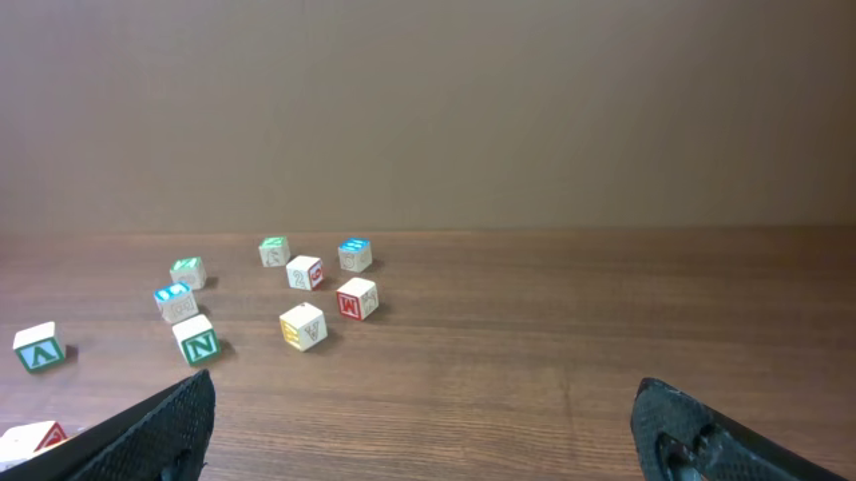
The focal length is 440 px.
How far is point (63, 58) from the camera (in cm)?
60.1
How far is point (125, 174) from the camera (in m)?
0.668
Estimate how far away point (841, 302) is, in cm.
41.9
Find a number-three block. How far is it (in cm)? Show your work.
Position in the image: (357, 293)
Endpoints: (337, 299), (377, 299)
Apparent size = 377 - 337 = 40 px
True size ≈ 4.1 cm
Depth = focal length × true size / apparent size = 440 × 4.1 / 40 = 45.1 cm
